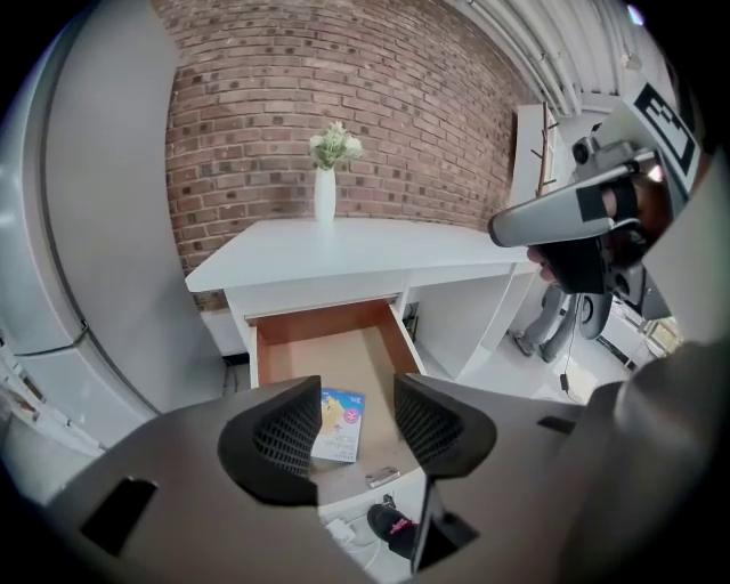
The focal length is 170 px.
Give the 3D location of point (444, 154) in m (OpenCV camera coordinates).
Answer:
(0.454, -0.790, 0.779)

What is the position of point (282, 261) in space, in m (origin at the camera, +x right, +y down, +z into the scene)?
(-0.107, -0.040, 0.211)

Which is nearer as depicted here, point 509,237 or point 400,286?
point 509,237

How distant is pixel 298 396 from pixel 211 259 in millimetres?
254

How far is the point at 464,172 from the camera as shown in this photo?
2.912 ft

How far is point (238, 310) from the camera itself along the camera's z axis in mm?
234

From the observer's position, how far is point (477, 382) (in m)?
0.829

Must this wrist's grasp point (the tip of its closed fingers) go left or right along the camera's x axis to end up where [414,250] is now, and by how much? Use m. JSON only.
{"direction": "right", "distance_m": 0.083}

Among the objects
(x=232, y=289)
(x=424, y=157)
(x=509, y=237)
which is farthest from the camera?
(x=424, y=157)

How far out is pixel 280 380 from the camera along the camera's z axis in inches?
12.40

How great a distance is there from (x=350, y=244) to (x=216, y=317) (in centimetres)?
82.1

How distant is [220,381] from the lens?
651mm

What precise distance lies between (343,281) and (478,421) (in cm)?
24.9

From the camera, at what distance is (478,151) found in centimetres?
84.4

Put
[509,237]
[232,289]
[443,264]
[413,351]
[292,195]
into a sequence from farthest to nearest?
[292,195] > [413,351] > [443,264] > [232,289] > [509,237]

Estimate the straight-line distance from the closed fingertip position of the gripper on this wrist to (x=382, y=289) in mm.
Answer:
221

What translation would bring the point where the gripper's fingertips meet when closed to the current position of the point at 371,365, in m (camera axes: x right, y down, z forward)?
(0.007, 0.116, 0.270)

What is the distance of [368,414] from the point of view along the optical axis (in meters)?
0.311

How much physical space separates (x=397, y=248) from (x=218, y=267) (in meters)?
0.284

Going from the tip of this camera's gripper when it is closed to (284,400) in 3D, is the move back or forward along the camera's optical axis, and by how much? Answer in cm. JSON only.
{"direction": "back", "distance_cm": 3.4}

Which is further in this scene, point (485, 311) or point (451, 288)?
point (451, 288)

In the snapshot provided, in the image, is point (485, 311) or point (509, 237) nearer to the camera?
point (509, 237)

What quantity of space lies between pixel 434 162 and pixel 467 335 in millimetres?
942

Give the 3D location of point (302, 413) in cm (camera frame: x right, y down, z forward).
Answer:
(-3.8, 7.4, 9.0)

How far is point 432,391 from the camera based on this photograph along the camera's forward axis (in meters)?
0.083

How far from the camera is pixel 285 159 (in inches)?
21.32

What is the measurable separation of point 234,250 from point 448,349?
102.3 centimetres
